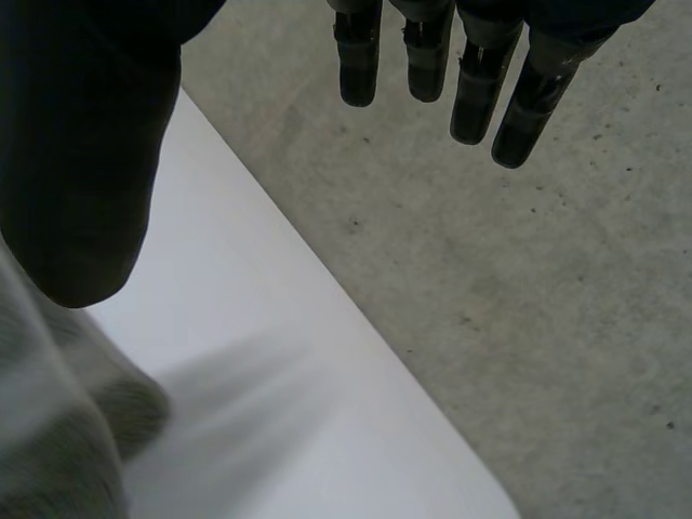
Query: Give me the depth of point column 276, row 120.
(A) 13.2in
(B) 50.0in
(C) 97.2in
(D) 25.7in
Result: (D) 25.7in
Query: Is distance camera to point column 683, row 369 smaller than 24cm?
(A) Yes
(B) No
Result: (B) No
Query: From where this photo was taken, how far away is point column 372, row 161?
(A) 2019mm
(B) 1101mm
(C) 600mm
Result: (C) 600mm
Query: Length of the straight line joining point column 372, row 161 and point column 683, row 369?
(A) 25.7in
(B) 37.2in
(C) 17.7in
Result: (C) 17.7in
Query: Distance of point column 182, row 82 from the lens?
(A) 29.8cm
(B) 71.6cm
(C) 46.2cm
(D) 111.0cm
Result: (B) 71.6cm
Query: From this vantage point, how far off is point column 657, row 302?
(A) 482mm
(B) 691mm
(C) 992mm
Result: (A) 482mm
